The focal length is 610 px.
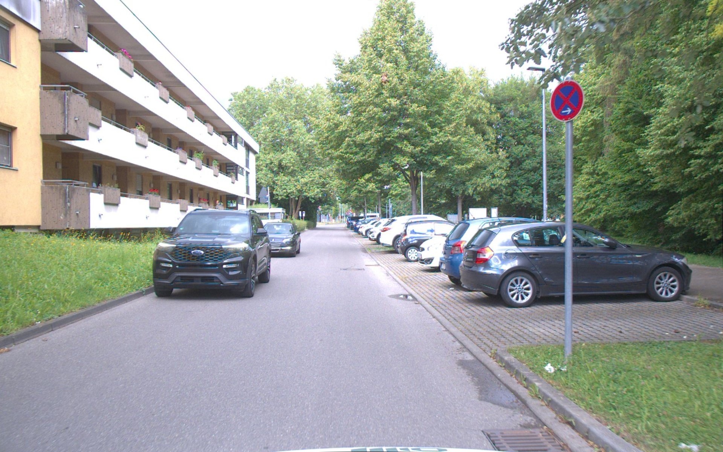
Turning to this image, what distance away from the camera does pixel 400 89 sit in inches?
1093

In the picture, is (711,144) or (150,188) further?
(150,188)

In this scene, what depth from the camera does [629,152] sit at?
84.2ft

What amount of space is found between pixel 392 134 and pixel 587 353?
2303 cm

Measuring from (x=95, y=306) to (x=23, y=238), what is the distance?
6.83m

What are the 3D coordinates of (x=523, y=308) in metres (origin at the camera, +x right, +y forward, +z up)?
(2.68, 10.38, -1.40)

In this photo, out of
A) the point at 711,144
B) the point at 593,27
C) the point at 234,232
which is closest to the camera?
the point at 593,27

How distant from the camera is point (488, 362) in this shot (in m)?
6.83

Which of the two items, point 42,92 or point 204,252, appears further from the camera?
point 42,92

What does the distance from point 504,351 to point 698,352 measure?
199 cm

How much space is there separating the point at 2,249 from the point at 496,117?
51.4 meters

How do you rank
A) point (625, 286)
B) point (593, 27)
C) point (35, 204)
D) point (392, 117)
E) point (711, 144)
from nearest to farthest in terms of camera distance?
point (593, 27) < point (625, 286) < point (711, 144) < point (35, 204) < point (392, 117)

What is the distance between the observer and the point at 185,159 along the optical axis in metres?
36.2

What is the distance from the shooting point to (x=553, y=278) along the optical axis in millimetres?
10556

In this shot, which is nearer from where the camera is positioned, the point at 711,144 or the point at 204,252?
the point at 204,252

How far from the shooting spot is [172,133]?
121 ft

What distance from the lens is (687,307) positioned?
992cm

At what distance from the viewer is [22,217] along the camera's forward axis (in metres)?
17.2

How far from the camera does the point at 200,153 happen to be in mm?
48218

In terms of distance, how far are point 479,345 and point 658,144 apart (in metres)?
11.8

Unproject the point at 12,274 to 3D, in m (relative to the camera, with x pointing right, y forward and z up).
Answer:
(-5.67, 9.71, -0.79)

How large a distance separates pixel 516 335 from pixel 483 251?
9.25 feet

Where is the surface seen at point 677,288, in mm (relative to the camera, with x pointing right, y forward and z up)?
(5468, 10721, -1116)
